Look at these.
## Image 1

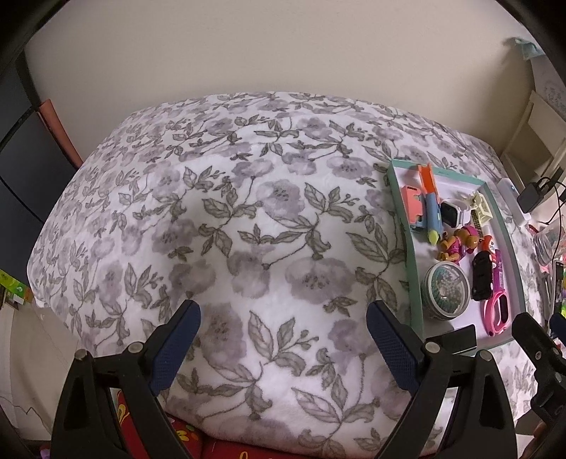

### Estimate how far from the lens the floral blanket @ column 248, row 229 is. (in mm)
282 mm.

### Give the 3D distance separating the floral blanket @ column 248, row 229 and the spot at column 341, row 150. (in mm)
220 mm.

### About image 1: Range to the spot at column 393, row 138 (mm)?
365 mm.

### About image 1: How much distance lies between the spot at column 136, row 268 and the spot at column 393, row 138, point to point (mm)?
515 mm.

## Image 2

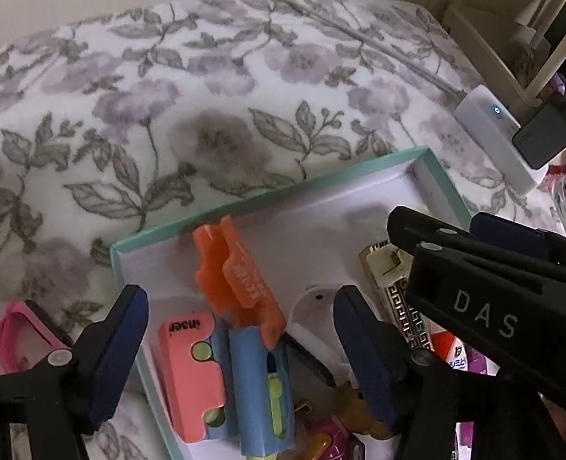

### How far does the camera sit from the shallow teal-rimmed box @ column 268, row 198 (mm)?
199 mm.

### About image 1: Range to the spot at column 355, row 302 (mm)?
228 mm.

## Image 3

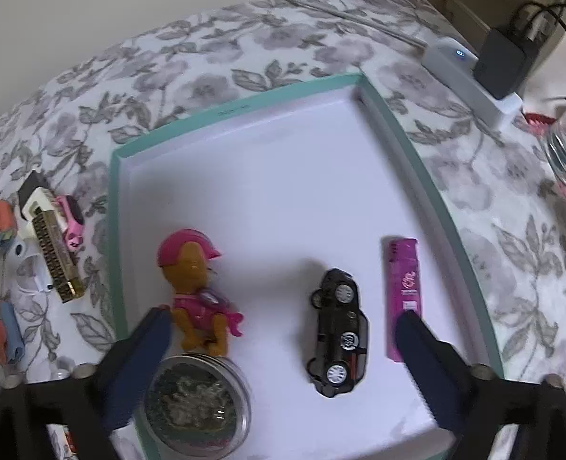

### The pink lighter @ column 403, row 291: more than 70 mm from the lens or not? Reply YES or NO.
YES.

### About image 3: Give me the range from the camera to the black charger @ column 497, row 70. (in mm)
177 mm.

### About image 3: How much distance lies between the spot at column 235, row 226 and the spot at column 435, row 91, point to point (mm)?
237 mm.

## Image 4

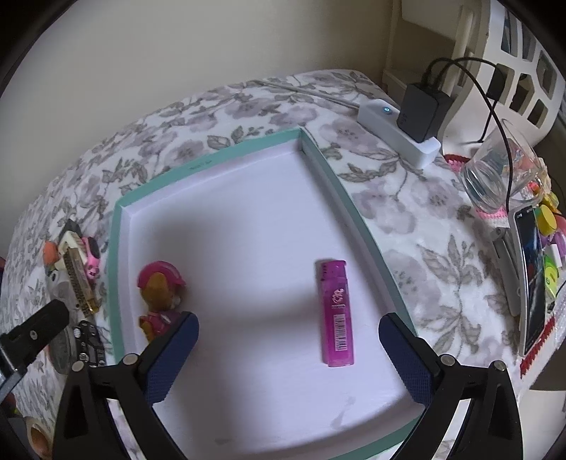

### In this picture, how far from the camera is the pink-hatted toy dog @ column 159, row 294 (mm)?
138 mm.

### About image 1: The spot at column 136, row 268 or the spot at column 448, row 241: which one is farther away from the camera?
The spot at column 136, row 268.

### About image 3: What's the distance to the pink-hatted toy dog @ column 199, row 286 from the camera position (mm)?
170 mm.

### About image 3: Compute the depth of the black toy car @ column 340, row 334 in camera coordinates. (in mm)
146 mm.

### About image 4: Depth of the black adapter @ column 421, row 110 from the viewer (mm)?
160 mm.

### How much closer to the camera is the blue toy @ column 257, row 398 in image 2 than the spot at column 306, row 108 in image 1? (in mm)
278 mm.

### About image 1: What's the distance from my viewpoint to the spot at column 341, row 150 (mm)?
350 mm.

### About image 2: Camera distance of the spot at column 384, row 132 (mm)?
271 mm.

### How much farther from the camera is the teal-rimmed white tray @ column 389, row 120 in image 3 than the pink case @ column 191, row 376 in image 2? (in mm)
47 mm.

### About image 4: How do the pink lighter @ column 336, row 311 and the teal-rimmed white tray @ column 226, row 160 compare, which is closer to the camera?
The pink lighter.

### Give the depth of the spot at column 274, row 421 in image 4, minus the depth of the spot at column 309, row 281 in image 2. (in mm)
-82 mm.

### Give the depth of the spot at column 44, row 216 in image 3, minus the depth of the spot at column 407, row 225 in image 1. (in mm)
-55 mm.

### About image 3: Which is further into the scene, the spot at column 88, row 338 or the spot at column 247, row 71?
The spot at column 247, row 71.

